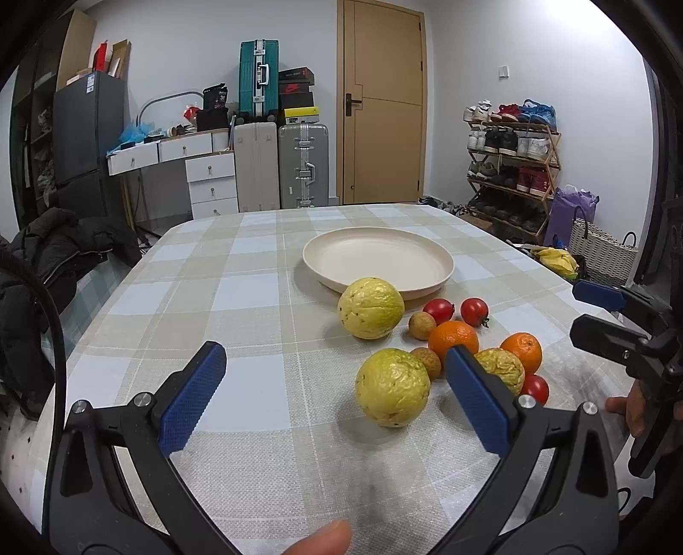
point x=535, y=247 depth value	0.89 meters
range point x=258, y=102 to point x=487, y=231	2.04 meters
point x=315, y=155 z-depth	1.95 meters
camera range to point x=434, y=369	0.19 meters
closest between point x=258, y=102 and point x=258, y=234	point x=258, y=234
camera-to-point x=487, y=231 distance	1.72 meters
